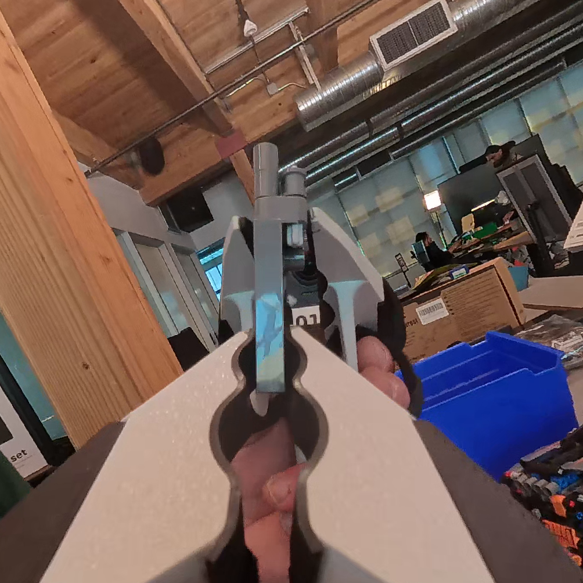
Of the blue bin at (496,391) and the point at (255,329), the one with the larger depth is the blue bin at (496,391).
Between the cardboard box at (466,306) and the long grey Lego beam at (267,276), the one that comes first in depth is the long grey Lego beam.
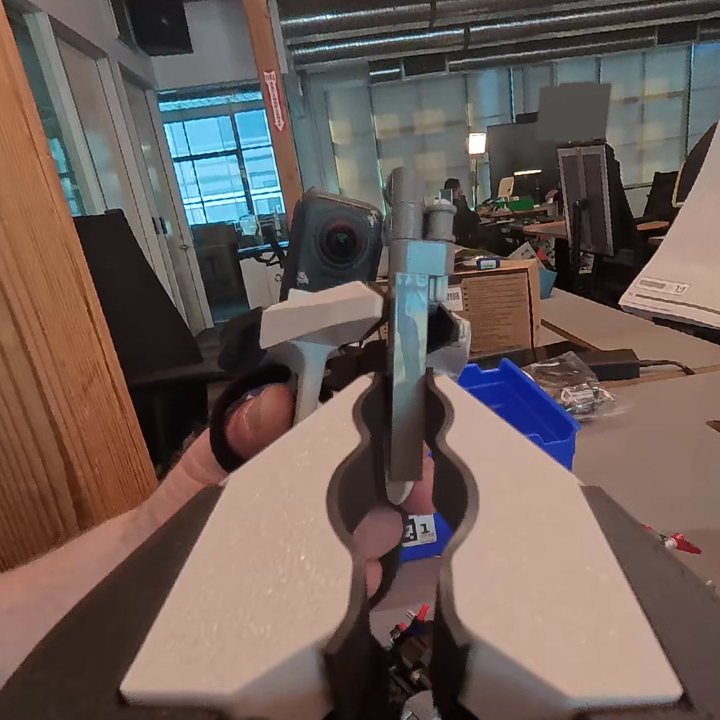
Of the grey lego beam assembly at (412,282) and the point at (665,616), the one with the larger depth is the grey lego beam assembly at (412,282).
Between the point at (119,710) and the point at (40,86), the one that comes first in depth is the point at (119,710).
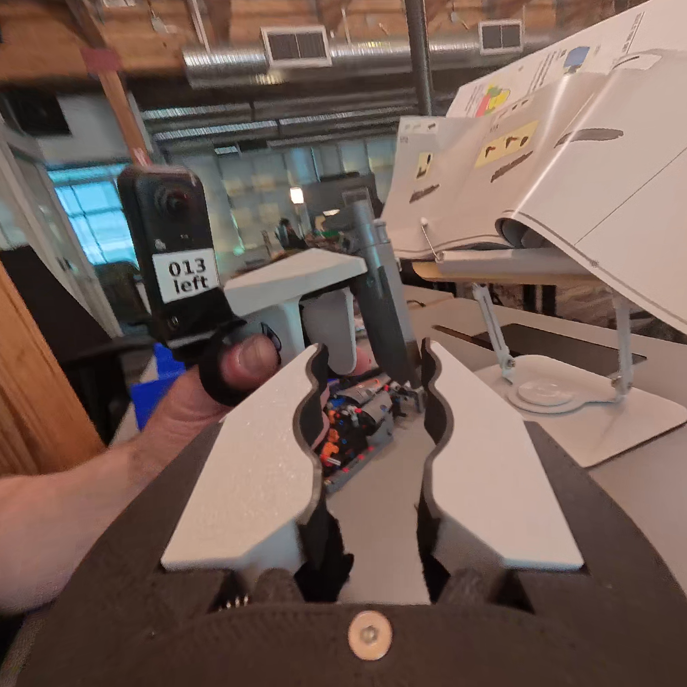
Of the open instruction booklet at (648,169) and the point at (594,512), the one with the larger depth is the open instruction booklet at (648,169).
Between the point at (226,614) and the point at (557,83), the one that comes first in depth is the point at (226,614).
